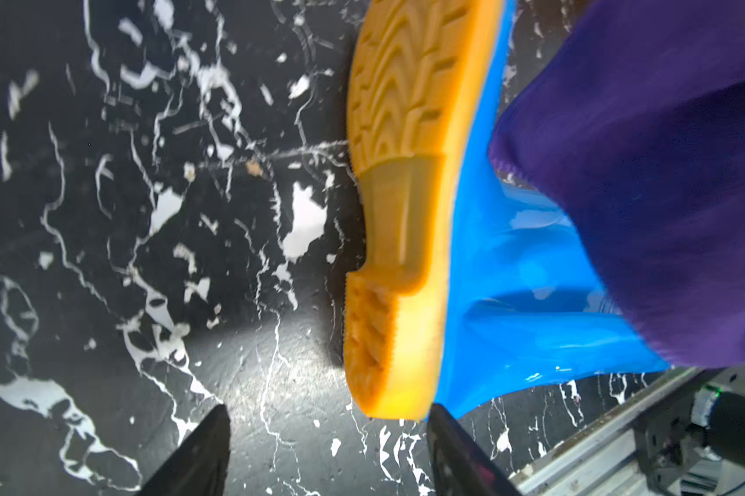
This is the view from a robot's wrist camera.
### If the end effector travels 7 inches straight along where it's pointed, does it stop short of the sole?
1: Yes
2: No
2: No

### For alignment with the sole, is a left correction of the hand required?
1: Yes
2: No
2: No

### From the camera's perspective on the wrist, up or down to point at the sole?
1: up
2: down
1: up

